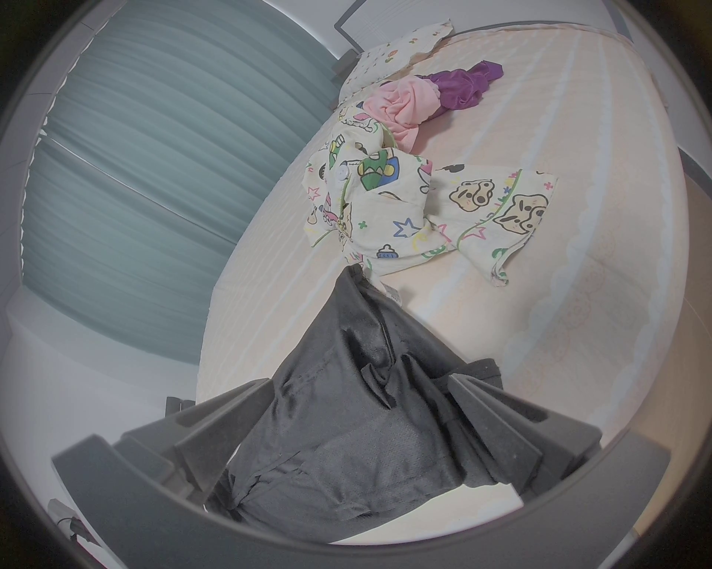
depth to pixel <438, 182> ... 20 cm.
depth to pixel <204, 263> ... 138 cm.
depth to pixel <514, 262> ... 12 cm.
